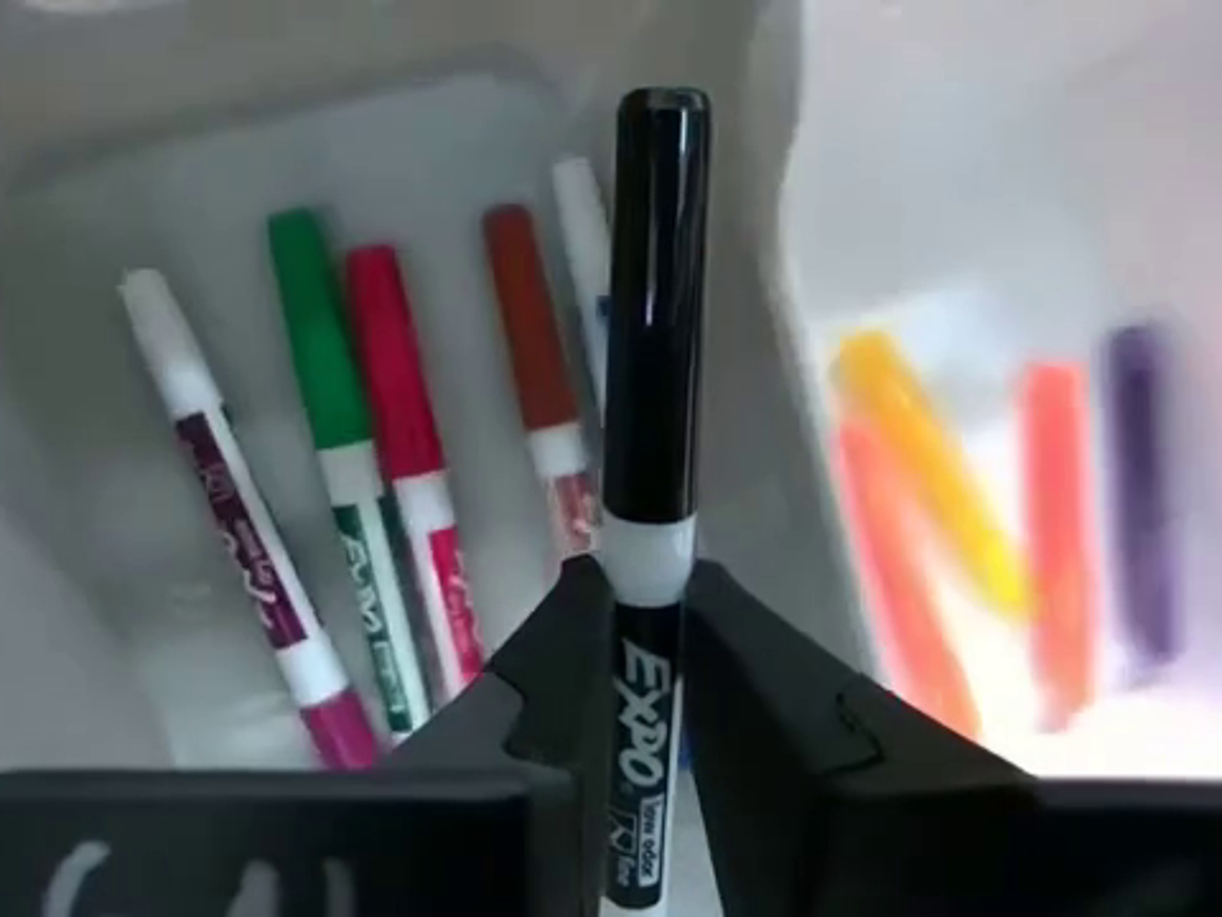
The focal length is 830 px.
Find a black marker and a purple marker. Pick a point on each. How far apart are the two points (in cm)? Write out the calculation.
Black marker: at (663, 138), depth ≈ 8.4 cm
Purple marker: at (1144, 543), depth ≈ 21.9 cm
Difference in the image plane ≈ 15.3 cm
Depth difference = 21.9 - 8.4 = 13.5 cm
Total distance = sqrt(difference in the image plane^2 + depth difference^2) = sqrt(15.3^2 + 13.5^2) = 20.4 cm
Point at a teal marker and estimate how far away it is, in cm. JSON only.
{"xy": [306, 271], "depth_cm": 15.9}
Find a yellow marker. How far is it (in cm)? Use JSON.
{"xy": [877, 383], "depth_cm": 19.4}
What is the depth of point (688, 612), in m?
0.10
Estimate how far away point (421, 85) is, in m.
0.16
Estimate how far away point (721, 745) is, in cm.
8.5
